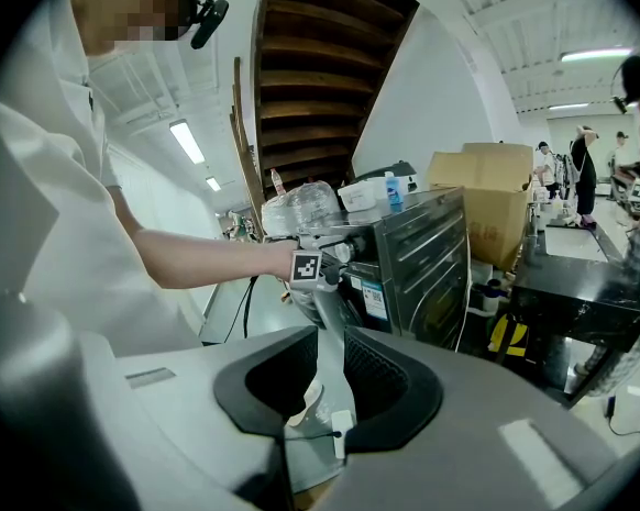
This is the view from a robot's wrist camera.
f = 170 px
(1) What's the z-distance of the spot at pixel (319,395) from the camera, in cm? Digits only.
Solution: 77.7
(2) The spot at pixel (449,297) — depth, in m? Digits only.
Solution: 0.512
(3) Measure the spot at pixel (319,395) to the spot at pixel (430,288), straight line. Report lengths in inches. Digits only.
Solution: 32.7
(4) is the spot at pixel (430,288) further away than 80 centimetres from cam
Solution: no
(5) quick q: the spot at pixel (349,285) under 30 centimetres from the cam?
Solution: no
